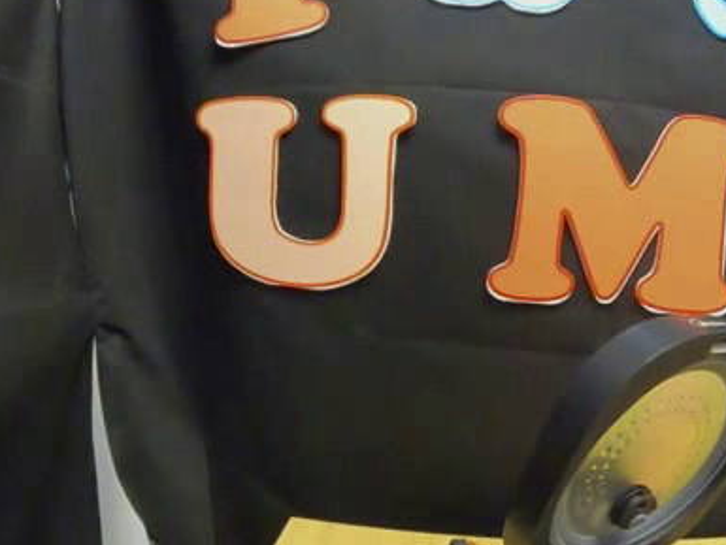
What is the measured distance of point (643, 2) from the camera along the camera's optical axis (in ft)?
2.542

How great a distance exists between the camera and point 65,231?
932 millimetres

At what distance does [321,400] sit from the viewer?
93.5 cm

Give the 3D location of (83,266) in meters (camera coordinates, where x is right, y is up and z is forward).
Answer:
(-0.481, 0.015, 0.963)

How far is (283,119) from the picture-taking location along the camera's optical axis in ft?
2.887

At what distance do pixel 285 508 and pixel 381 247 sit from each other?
0.570 m

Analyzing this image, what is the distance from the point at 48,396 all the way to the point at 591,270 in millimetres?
847

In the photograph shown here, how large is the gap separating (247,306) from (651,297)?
621mm

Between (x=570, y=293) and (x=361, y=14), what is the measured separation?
56.0cm

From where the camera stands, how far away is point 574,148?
801 millimetres

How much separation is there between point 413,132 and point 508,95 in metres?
0.152

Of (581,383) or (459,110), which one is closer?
(581,383)

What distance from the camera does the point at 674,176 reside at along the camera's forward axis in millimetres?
781

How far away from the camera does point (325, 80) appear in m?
0.862

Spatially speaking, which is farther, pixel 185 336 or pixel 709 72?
pixel 185 336

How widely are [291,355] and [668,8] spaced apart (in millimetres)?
873

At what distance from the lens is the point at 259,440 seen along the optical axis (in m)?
1.007

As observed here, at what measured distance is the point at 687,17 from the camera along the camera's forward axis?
2.510 feet

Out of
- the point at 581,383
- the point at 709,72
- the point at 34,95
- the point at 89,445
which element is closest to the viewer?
the point at 581,383

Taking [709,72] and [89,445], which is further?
[89,445]

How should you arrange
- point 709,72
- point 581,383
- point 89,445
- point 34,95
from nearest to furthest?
point 581,383 < point 709,72 < point 34,95 < point 89,445

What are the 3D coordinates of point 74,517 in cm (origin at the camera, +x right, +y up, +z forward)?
(-49.5, -48.8, 88.5)

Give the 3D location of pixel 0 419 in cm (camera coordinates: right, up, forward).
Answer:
(-50.5, -23.4, 71.3)
